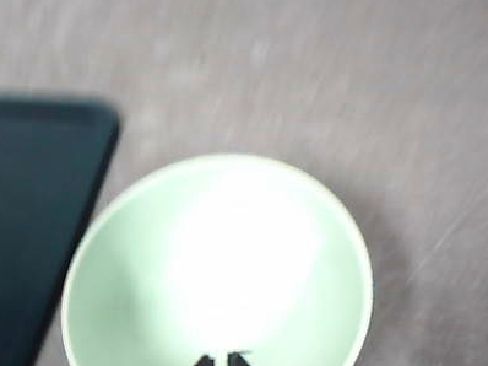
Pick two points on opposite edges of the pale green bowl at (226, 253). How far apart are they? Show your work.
Real size ≈ 13.4 cm
Edge pixels: (70, 269), (366, 330)
Size in pixels = √((366 - 70)² + (330 - 269)²) = 302 px
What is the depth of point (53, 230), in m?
0.329
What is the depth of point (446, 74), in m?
0.333
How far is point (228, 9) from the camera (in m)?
0.394
